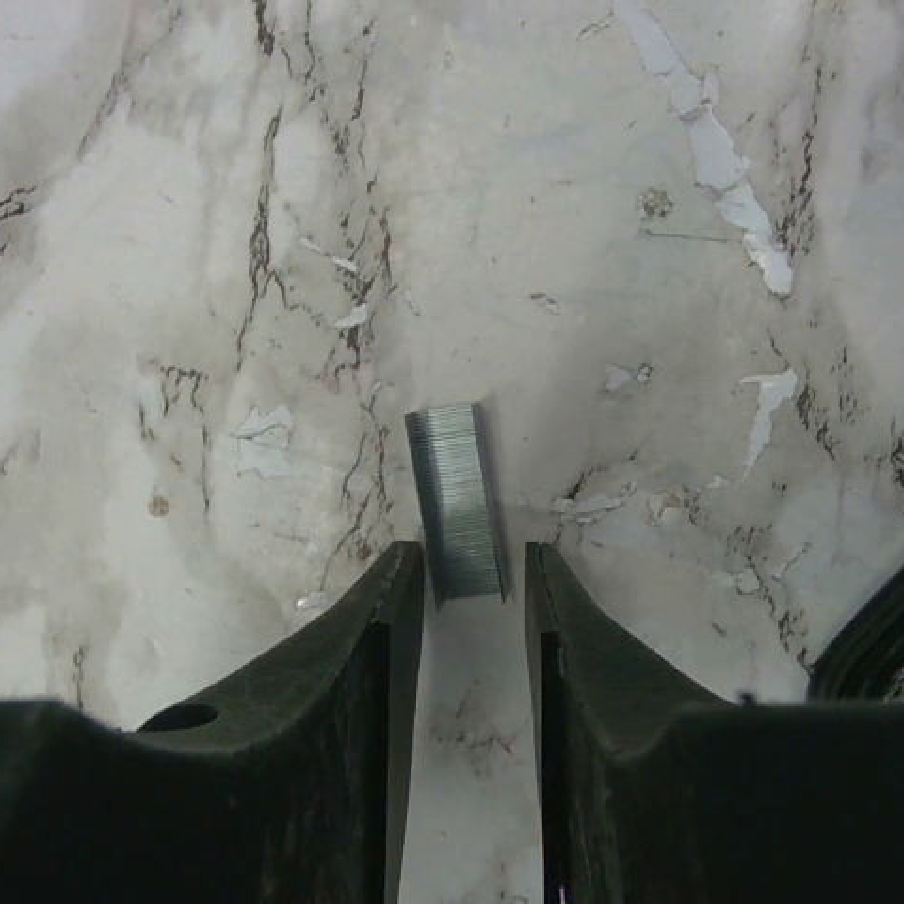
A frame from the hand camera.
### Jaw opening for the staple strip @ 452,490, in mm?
14 mm

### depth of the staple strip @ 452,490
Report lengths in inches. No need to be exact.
6 in

